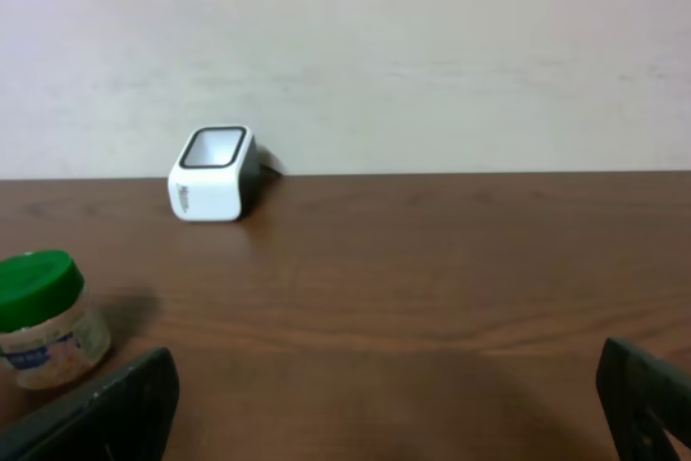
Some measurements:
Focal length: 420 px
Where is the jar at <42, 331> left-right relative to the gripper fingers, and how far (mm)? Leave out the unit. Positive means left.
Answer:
230
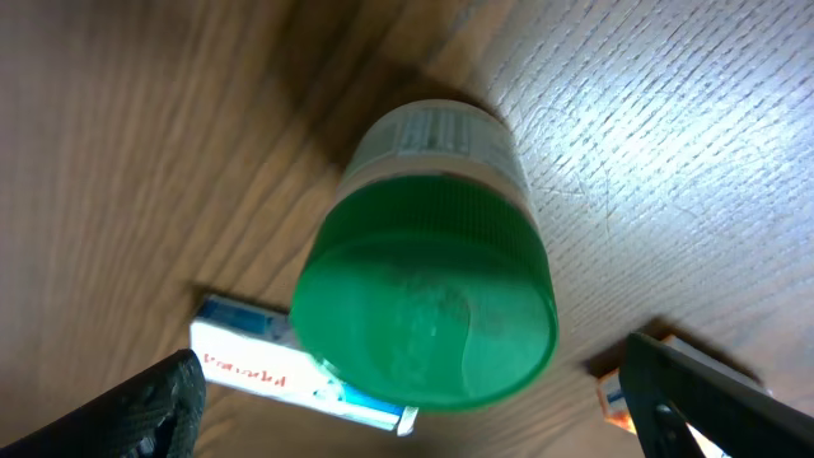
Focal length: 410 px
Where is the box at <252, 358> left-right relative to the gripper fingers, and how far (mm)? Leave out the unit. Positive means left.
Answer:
81
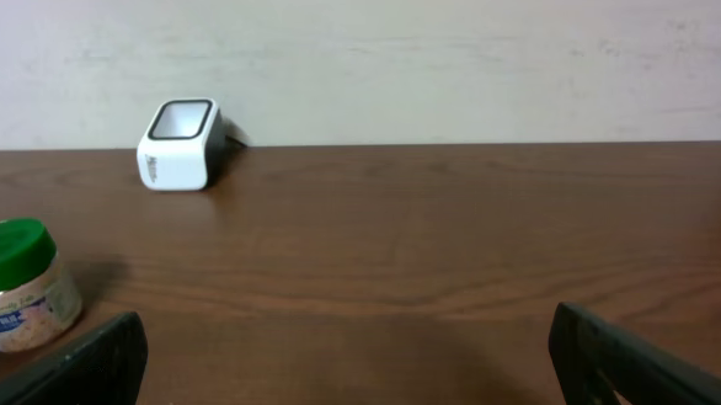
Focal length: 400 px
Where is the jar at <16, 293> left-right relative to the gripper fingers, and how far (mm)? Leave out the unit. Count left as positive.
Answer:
230
